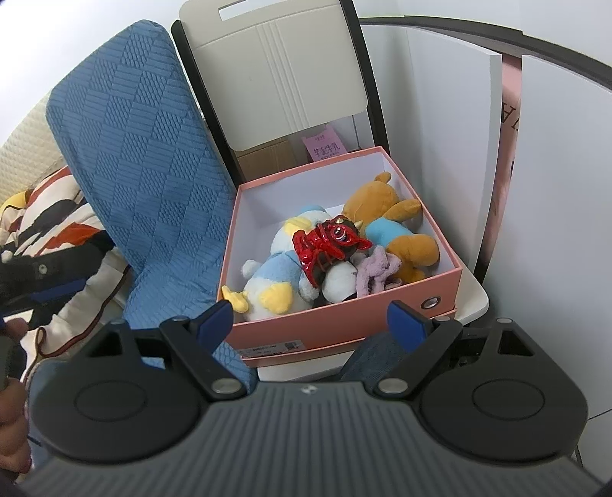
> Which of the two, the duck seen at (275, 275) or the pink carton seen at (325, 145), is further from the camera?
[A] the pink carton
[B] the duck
[A] the pink carton
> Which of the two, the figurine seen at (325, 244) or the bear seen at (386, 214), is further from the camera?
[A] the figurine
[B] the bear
[B] the bear
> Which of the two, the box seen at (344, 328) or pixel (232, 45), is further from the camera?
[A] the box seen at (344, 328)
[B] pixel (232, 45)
[B] pixel (232, 45)
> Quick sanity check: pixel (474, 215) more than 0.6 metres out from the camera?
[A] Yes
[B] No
[B] No
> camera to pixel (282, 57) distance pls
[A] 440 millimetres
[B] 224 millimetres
[A] 440 millimetres
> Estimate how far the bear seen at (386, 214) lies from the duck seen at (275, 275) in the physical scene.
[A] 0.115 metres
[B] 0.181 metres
[B] 0.181 metres
